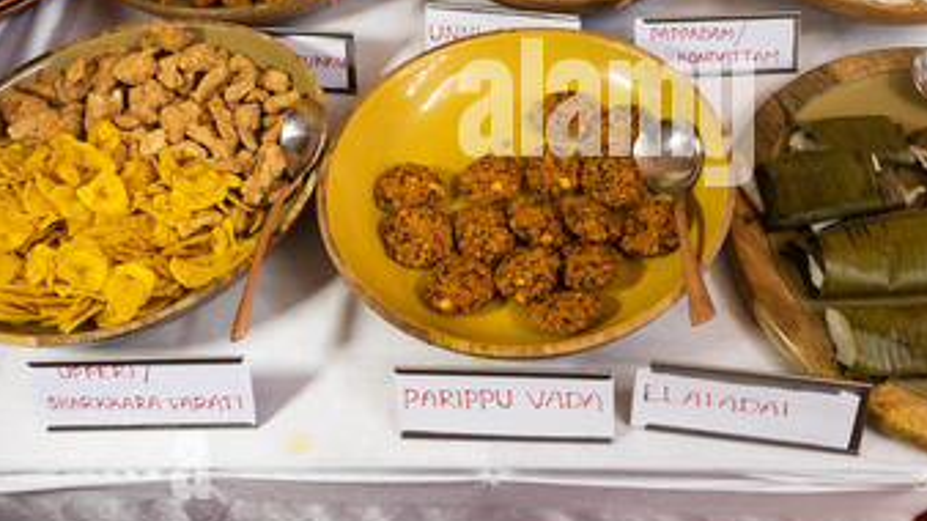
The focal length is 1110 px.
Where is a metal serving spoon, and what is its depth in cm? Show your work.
Location: (300, 163)
Edges: (234, 341), (316, 102)
Apparent span = √((316 − 234)² + (341 − 102)²) = 253 px
True span ≈ 19.5 cm
Depth = focal length × true span ÷ apparent span = 1110 × 19.5 ÷ 253 = 85.6 cm
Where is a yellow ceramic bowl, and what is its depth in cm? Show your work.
Location: (456, 135)
Edges: (319, 207), (719, 135)
Apparent span = √((719 − 319)² + (207 − 135)²) = 406 px
True span ≈ 32.9 cm
Depth = focal length × true span ÷ apparent span = 1110 × 32.9 ÷ 406 = 89.9 cm
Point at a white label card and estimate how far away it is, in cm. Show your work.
Location: (750, 407)
Edges: (632, 393), (862, 418)
Apparent span = √((862 − 632)² + (418 − 393)²) = 231 px
True span ≈ 15.5 cm
Depth = focal length × true span ÷ apparent span = 1110 × 15.5 ÷ 231 = 74.5 cm
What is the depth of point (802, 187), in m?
0.83
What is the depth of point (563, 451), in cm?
76.5
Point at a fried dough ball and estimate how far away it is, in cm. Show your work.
Location: (566, 311)
Edges: (525, 313), (604, 308)
Apparent span = √((604 − 525)² + (313 − 308)²) = 79 px
True span ≈ 5.5 cm
Depth = focal length × true span ÷ apparent span = 1110 × 5.5 ÷ 79 = 77.3 cm
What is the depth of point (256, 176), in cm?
83.5
